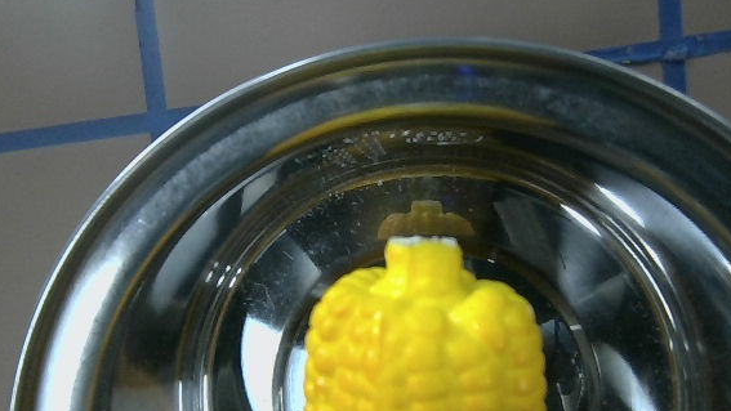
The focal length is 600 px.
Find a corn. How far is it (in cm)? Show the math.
Location: (424, 387)
Edge pixels: (306, 398), (543, 398)
Apparent size = 543 − 306 = 237 px
Actual size ≈ 4.9 cm
Depth = focal length × actual size / apparent size = 600 × 4.9 / 237 = 12.4 cm
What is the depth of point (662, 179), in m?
0.16
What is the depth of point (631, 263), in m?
0.21
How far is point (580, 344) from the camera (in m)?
0.23
